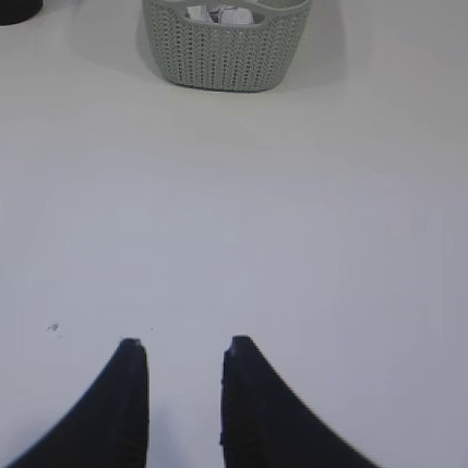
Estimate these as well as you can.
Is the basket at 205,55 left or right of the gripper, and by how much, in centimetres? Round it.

Right: 3 centimetres

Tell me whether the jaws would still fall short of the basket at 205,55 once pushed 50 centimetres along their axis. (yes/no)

No

